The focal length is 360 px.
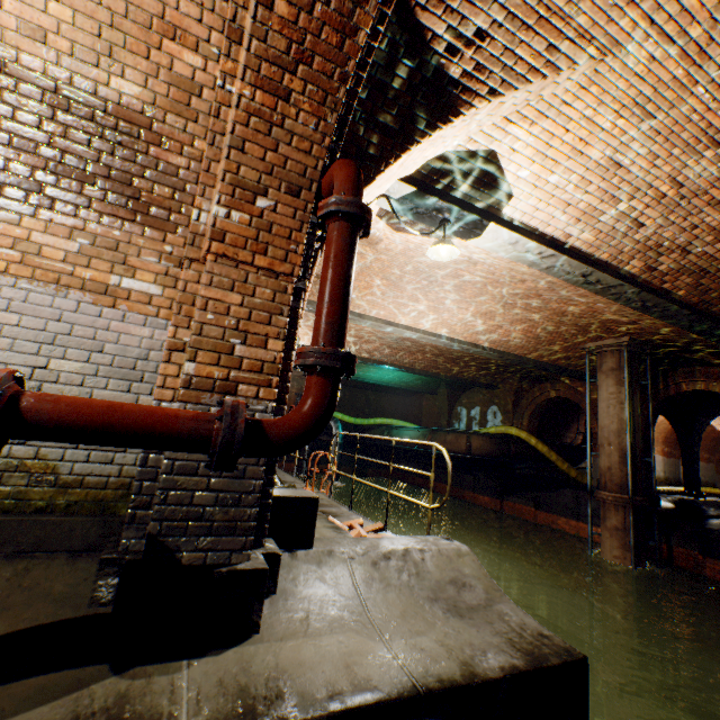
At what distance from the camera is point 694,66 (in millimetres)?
3148

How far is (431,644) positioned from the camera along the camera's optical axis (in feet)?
8.28

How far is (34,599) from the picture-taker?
7.11ft

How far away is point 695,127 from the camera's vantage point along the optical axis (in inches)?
145

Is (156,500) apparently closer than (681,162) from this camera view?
Yes

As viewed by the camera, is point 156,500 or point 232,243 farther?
point 232,243

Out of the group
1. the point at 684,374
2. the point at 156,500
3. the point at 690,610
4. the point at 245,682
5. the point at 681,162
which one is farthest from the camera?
the point at 684,374

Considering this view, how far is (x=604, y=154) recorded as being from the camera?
13.3 ft

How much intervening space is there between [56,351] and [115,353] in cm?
37

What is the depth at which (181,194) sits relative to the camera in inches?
122

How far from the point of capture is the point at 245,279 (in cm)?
271

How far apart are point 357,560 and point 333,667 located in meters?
1.05

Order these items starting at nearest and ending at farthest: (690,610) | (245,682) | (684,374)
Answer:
(245,682), (690,610), (684,374)

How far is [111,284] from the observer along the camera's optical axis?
2.91 meters

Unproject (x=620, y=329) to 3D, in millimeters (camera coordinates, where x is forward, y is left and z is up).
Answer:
(9344, -6760, 803)

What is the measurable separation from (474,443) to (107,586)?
15.2m

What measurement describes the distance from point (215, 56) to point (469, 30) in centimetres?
207

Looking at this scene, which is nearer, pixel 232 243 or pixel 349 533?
pixel 232 243

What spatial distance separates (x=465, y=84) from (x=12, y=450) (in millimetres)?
4701

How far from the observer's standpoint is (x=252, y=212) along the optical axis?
2.72 meters

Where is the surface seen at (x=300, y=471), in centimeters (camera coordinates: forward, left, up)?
(1973, 324, -614)

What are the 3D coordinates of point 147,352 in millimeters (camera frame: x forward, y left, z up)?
(2973, 1751, 60)

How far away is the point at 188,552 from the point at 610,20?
16.6 feet
